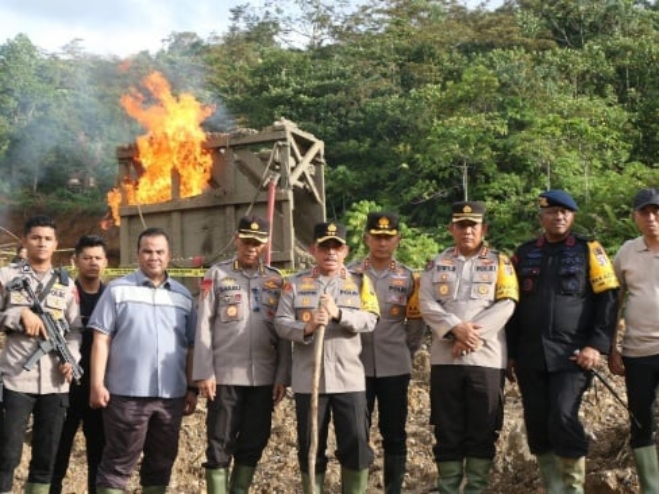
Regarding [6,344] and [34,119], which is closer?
[6,344]

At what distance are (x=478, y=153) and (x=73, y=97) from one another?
14.6m

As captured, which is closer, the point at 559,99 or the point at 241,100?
the point at 559,99

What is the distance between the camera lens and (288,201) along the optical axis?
1118 centimetres

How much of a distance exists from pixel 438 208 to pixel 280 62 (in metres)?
9.77

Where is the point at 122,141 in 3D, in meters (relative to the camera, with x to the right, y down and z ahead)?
(-6.33, -3.24, 27.01)

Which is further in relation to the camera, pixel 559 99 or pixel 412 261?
pixel 559 99

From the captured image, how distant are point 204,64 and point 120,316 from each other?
85.5 ft

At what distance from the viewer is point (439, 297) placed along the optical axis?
5.47 metres

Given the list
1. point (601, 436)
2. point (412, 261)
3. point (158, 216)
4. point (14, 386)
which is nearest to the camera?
point (14, 386)

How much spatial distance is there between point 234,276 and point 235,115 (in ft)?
71.1

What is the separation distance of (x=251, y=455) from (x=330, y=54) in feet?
86.4

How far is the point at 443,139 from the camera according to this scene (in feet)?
61.8

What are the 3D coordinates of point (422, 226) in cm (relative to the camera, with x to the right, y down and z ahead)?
(211, -48, 2038)

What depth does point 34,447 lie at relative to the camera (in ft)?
17.7

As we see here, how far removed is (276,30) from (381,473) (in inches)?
1225

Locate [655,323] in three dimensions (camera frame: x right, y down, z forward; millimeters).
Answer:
(1876, 439, 5189)

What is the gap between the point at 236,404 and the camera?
5.46m

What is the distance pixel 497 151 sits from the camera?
18.6 meters

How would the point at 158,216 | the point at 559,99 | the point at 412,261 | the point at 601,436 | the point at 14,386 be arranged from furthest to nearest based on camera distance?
the point at 559,99, the point at 412,261, the point at 158,216, the point at 601,436, the point at 14,386

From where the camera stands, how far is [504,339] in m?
5.46

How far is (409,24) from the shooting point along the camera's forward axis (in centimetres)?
3205

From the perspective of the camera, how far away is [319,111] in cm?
2461
